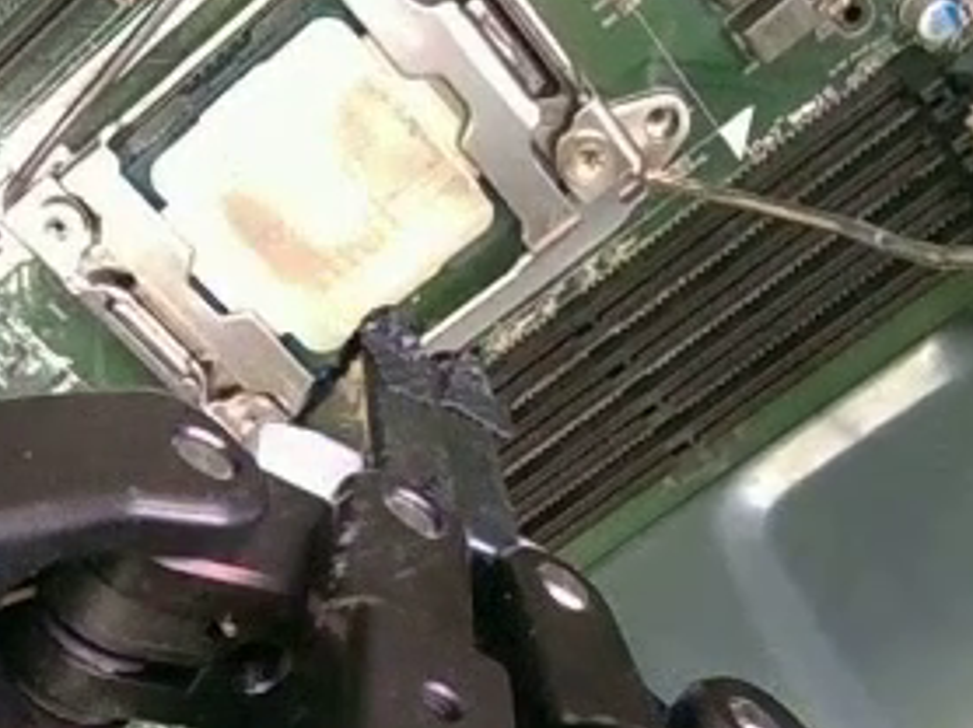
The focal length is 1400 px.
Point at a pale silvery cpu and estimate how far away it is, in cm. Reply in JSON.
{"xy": [313, 187], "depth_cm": 21.4}
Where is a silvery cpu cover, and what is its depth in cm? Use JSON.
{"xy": [442, 43], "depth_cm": 20.4}
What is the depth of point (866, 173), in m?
0.22
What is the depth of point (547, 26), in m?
0.21
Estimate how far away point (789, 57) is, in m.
0.21
